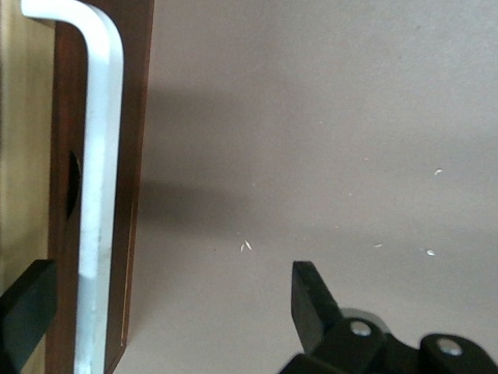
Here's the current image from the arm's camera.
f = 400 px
My fingers need to get to the white handle at (x=99, y=33). Left or right, up or down, forward or back, by how much each? -> Go 20 mm left, 95 mm up and 33 mm back.
